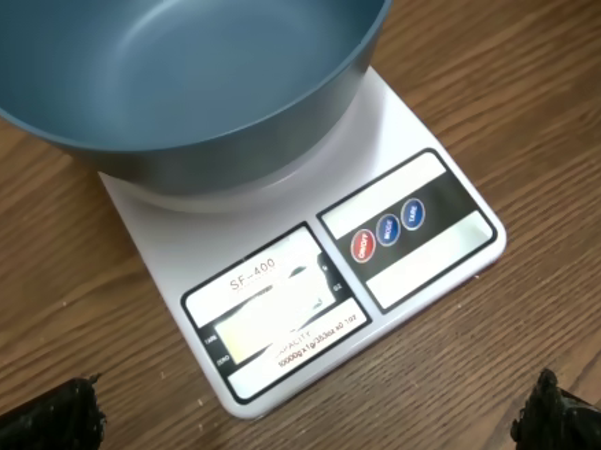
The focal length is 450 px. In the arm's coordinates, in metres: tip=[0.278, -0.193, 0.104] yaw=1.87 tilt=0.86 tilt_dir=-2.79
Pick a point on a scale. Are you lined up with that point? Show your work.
Scale: pixel (297, 261)
Spot straight below the gripper: (329, 422)
Error right in the image ≈ -0.014 m
Error up in the image ≈ 0.068 m
Image right, in the arm's axes = (cos(yaw), sin(yaw)) = (cos(1.87), sin(1.87)) = (-0.295, 0.956)
Image up, in the arm's axes = (-sin(yaw), cos(yaw)) = (-0.956, -0.295)
Move = error right × image right + error up × image up = -0.014 × (-0.295, 0.956) + 0.068 × (-0.956, -0.295) = (-0.061, -0.033) m
New position = tip + move = (0.278, -0.193) + (-0.061, -0.033) = (0.217, -0.226) m
Distance to move = √((-0.061)² + (-0.033)²) = 0.069 m
Lined up (within 0.02 m)? 0.069 ≥ 0.02, so no
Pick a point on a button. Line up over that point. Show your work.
Button: pixel (364, 239)
Spot straight below the gripper: (329, 422)
Error right in the image ≈ 0.017 m
Error up in the image ≈ 0.079 m
Image right, in the arm's axes = (cos(yaw), sin(yaw)) = (cos(1.87), sin(1.87)) = (-0.295, 0.956)
Image up, in the arm's axes = (-sin(yaw), cos(yaw)) = (-0.956, -0.295)
Move = error right × image right + error up × image up = 0.017 × (-0.295, 0.956) + 0.079 × (-0.956, -0.295) = (-0.081, -0.007) m
New position = tip + move = (0.278, -0.193) + (-0.081, -0.007) = (0.197, -0.200) m
Distance to move = √((-0.081)² + (-0.007)²) = 0.081 m
Lined up before moving (within 0.02 m)? 0.081 ≥ 0.02, so no
